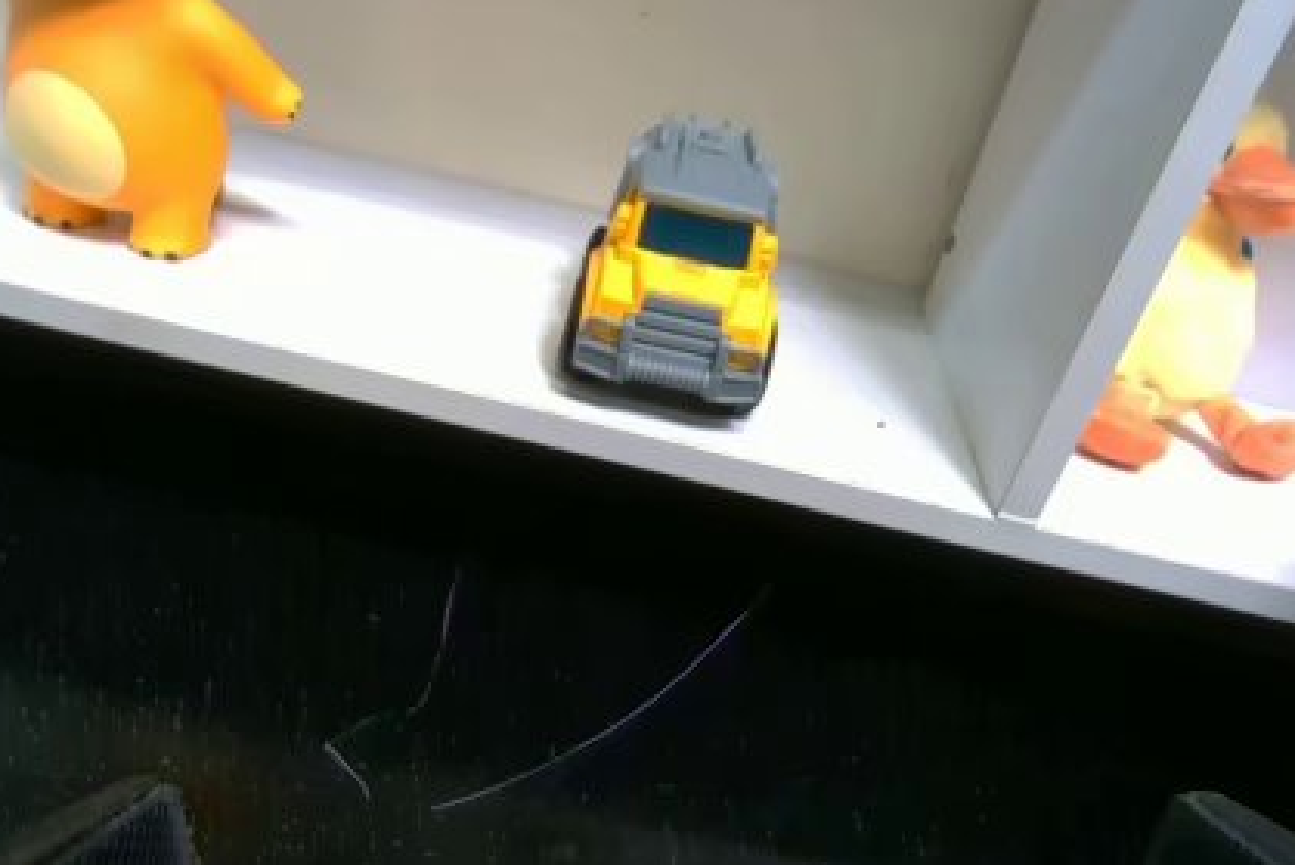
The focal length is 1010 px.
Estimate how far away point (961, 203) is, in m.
0.43
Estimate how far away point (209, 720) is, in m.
0.30
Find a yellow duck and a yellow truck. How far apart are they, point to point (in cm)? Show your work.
Yellow duck: pixel (1191, 345), depth ≈ 34.5 cm
Yellow truck: pixel (673, 317), depth ≈ 28.3 cm
Gap in the image plane ≈ 18.3 cm
Depth gap = 34.5 - 28.3 = 6.2 cm
Total distance = sqrt(gap in the image plane^2 + depth gap^2) = sqrt(18.3^2 + 6.2^2) = 19.3 cm
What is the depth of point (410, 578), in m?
0.37
